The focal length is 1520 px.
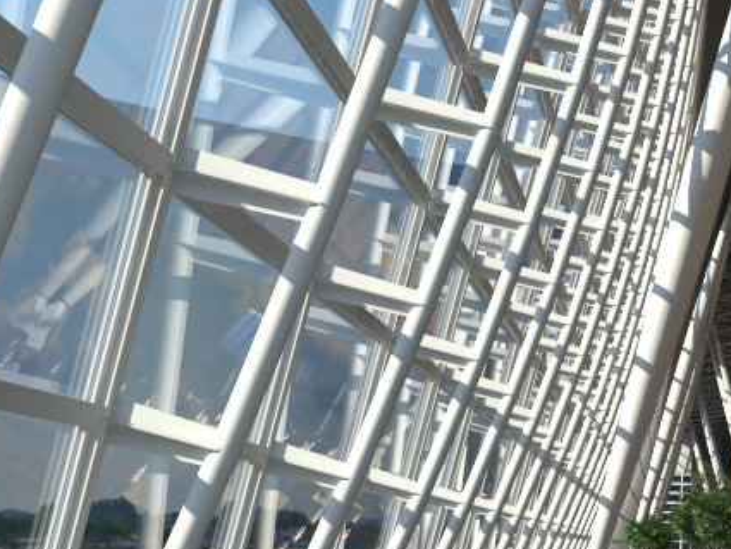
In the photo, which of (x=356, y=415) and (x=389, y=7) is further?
(x=356, y=415)

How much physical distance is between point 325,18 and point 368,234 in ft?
7.77

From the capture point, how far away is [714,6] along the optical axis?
118 ft

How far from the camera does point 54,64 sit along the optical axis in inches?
156

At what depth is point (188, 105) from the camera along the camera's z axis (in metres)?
6.82

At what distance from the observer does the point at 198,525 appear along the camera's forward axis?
646cm

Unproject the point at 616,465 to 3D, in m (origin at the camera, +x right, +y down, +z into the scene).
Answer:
(3.98, 2.98, 23.83)

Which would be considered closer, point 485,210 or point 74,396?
point 74,396

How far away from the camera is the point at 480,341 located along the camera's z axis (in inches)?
465

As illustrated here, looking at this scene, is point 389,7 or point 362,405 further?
point 362,405

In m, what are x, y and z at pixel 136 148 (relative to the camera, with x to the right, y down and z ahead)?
(-0.91, -0.49, 6.37)

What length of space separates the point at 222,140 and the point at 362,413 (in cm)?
471

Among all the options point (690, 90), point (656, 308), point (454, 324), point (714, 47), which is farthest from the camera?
point (714, 47)

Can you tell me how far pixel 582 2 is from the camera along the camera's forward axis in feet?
58.3

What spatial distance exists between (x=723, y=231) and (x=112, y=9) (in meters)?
50.6

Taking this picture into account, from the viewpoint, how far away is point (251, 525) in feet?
30.4

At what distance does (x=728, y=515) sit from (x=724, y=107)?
34118 millimetres

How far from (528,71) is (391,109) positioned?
9.42ft

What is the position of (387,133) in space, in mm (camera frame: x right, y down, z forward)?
(156, -906, 10350)

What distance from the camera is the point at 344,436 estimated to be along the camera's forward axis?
454 inches

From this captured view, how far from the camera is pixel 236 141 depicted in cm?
775

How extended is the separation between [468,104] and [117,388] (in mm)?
7006

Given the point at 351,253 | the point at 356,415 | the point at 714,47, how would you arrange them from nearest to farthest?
the point at 351,253
the point at 356,415
the point at 714,47
